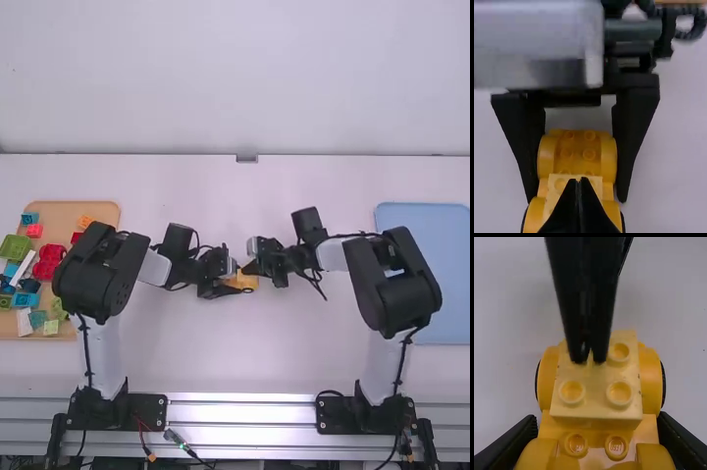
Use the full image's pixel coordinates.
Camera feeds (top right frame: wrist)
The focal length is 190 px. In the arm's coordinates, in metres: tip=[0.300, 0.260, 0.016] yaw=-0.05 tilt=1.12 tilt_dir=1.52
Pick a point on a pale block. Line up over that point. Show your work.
Pale block: pixel (554, 187)
Going straight down, the gripper lands at: (580, 213)
Offset right in the image ≈ -0.014 m
Offset up in the image ≈ 0.006 m
Image right, in the arm's axes = (cos(yaw), sin(yaw)) = (cos(-0.05), sin(-0.05)) = (0.999, -0.050)
Image up, in the arm's axes = (-sin(yaw), cos(yaw)) = (0.050, 0.999)
Move = offset right × image right + offset up × image up = -0.014 × (0.999, -0.050) + 0.006 × (0.050, 0.999) = (-0.014, 0.007) m
Target = tip + move = (0.300, 0.260) + (-0.014, 0.007) = (0.286, 0.267) m
Distance to move = √((-0.014)² + 0.007²) = 0.016 m
Already lined up (within 0.02 m)? 0.016 < 0.02, so yes
